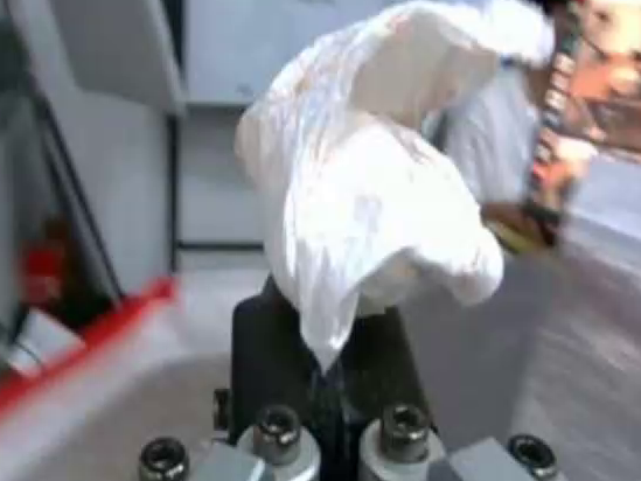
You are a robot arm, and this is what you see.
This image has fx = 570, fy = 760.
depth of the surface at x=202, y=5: About 2.5 m.
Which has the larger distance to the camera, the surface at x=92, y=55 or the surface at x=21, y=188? The surface at x=21, y=188.
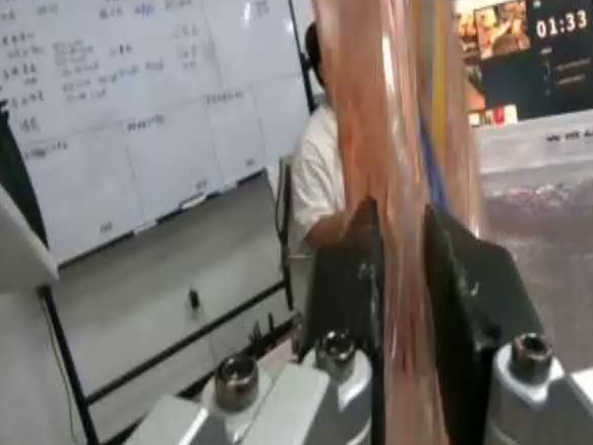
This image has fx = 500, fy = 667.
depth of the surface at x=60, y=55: About 2.4 m.
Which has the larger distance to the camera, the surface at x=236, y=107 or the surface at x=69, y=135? The surface at x=236, y=107.
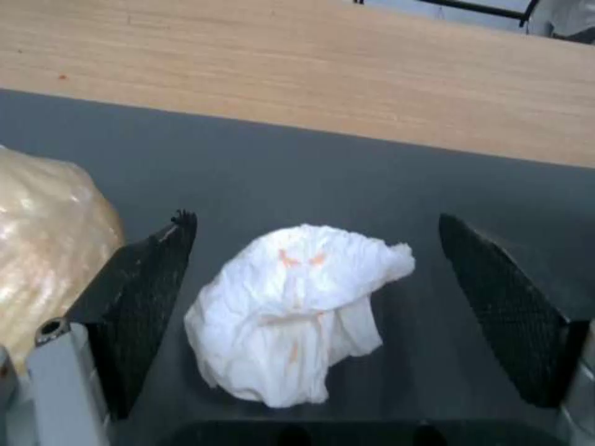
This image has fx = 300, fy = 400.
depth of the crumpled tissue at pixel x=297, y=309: About 0.1 m.
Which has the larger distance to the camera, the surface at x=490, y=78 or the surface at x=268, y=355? The surface at x=490, y=78.
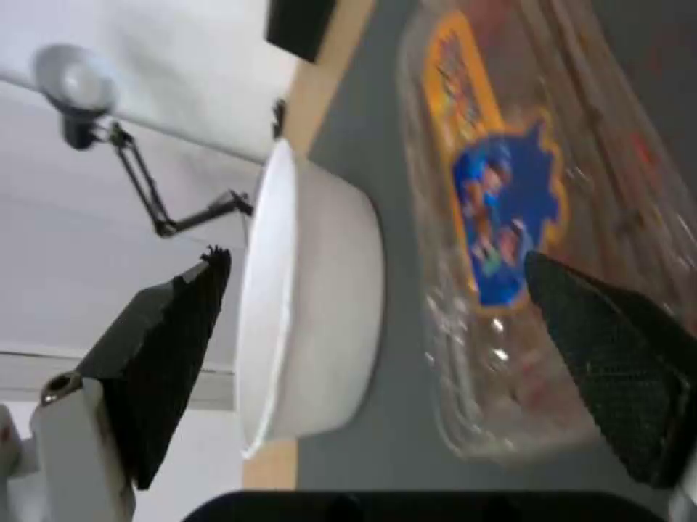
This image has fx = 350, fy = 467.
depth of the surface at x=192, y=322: About 0.1 m.
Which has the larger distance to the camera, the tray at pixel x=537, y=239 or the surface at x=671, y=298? The tray at pixel x=537, y=239.
